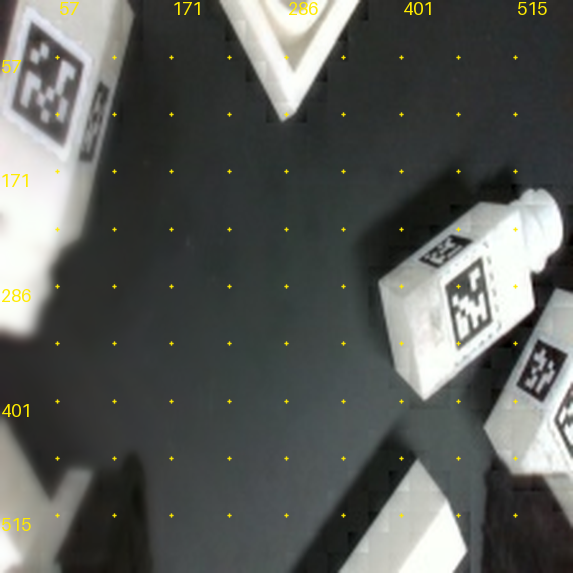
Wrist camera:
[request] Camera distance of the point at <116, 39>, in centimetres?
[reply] approximately 16.7 cm
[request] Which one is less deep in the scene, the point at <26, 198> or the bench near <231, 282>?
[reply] the point at <26, 198>
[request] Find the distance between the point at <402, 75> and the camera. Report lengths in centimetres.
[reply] approximately 20.8 cm
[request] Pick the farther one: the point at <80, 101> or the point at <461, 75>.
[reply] the point at <461, 75>
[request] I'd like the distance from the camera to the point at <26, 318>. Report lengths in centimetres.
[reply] approximately 16.2 cm
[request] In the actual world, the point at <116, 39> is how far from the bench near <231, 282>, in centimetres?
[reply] approximately 7.8 cm
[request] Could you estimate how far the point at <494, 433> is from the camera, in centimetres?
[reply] approximately 22.4 cm
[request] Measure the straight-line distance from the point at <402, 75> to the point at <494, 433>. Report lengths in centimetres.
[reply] approximately 12.1 cm
